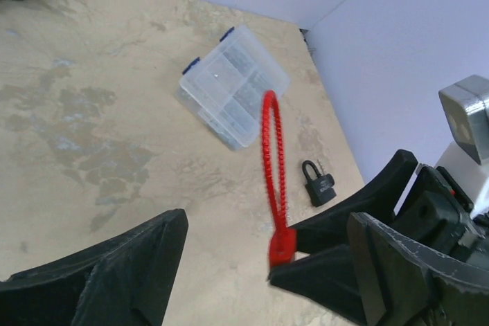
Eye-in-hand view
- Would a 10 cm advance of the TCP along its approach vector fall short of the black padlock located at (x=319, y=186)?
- Yes.
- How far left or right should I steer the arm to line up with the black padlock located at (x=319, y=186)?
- Right 7.8 cm.
